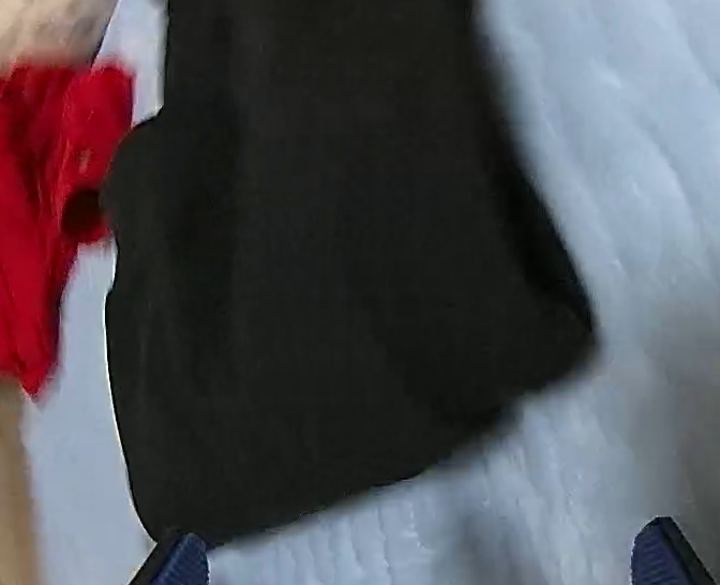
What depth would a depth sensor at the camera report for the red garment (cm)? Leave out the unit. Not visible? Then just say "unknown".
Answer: 67.6
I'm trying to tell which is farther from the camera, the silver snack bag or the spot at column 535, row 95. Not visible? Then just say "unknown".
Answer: unknown
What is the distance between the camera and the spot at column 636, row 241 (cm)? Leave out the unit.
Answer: 15.3
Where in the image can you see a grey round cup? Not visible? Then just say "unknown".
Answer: unknown
